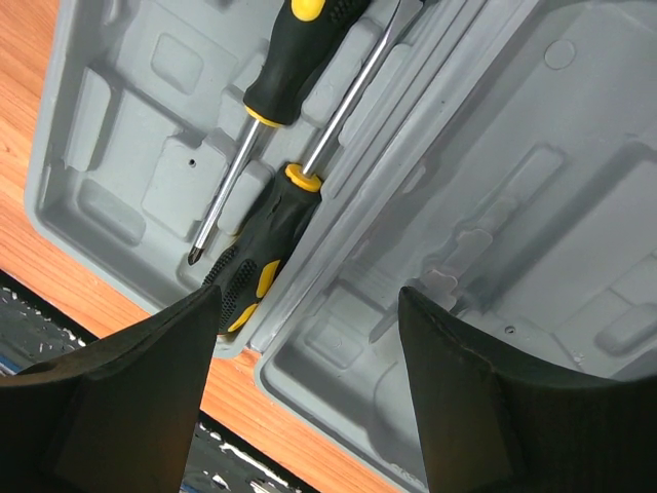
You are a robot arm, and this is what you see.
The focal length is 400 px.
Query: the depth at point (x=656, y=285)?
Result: 132 millimeters.
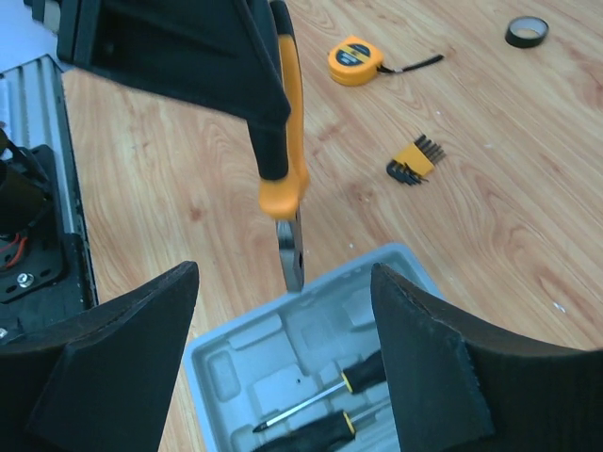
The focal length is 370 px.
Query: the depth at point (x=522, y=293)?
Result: 292 millimeters.
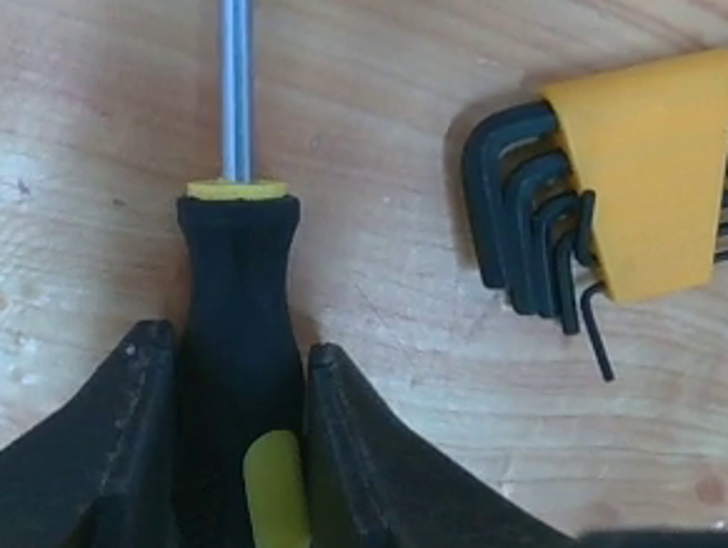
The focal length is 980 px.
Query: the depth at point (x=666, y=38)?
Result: 155 millimeters.
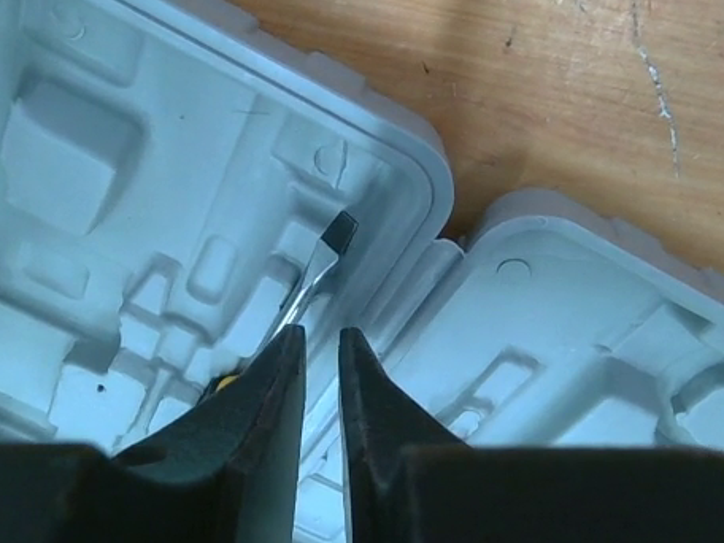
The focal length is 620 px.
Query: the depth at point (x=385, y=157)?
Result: 128 millimeters.
